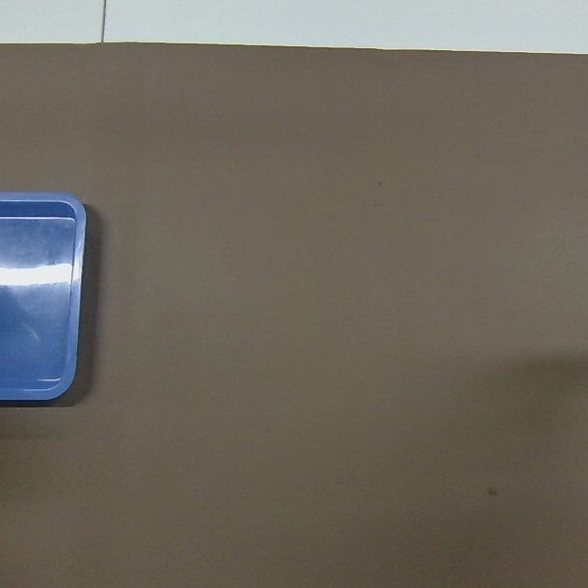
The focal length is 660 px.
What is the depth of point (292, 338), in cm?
88.0
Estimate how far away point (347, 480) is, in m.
0.852
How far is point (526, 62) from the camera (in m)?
0.934
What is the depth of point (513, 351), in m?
0.879
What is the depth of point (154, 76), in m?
0.925
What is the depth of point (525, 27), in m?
0.941
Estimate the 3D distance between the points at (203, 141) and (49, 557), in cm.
57.4
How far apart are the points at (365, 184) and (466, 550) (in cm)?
50.0
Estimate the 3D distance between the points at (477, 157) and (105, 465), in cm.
64.1
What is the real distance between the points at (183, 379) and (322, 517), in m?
0.252
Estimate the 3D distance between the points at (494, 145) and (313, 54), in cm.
28.4
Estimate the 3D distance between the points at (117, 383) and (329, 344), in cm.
28.0
